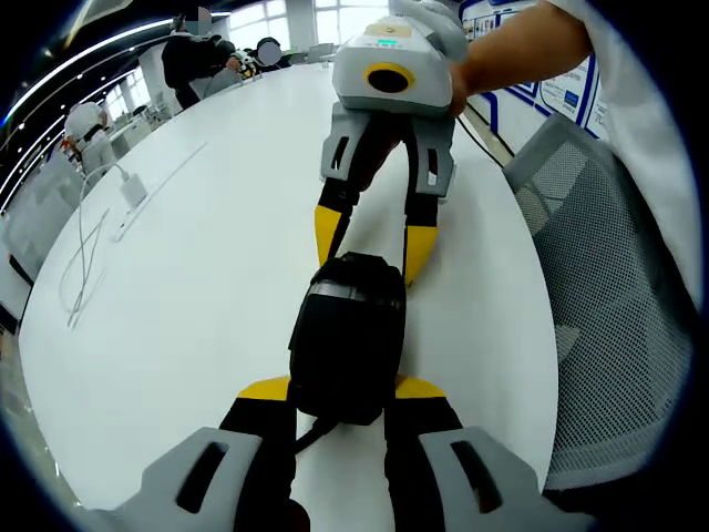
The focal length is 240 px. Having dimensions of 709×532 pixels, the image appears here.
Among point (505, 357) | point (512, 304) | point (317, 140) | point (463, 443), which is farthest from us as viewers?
point (317, 140)

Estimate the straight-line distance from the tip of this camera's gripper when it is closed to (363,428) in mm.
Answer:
47

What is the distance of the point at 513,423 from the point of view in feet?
0.391

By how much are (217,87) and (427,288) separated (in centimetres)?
152.1

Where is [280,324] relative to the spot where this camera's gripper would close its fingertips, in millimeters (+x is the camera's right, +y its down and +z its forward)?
(-56, -16, 57)

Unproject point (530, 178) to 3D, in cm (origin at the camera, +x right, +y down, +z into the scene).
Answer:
(28.3, -14.0, 26.4)

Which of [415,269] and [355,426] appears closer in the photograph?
[355,426]

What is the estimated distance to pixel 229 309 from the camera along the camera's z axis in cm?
17.9

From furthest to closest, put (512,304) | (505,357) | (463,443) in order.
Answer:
(512,304) → (505,357) → (463,443)

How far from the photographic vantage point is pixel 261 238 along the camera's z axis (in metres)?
0.222

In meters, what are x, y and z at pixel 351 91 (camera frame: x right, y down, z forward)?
(0.002, -0.111, 0.116)

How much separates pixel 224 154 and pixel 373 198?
0.972ft

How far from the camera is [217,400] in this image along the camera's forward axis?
0.445 ft

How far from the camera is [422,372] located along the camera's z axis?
14.9cm

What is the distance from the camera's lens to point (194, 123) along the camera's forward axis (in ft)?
1.739

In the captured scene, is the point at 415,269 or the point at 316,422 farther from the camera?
the point at 415,269

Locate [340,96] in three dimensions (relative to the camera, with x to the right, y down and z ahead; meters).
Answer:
(-0.005, -0.114, 0.125)

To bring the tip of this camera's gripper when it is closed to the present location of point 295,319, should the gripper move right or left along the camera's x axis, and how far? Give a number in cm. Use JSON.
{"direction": "left", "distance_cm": 4.5}

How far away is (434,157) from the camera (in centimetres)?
14.8

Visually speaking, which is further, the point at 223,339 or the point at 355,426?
the point at 223,339

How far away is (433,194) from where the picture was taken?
152 millimetres

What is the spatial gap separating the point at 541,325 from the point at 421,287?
131 millimetres

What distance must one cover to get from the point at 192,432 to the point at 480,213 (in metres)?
0.360

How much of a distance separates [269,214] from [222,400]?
0.190m

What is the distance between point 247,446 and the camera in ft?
0.167

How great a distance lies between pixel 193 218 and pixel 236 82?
1.418m

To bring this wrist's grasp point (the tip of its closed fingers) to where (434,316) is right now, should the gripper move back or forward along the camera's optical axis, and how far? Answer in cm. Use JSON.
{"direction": "forward", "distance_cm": 5.8}
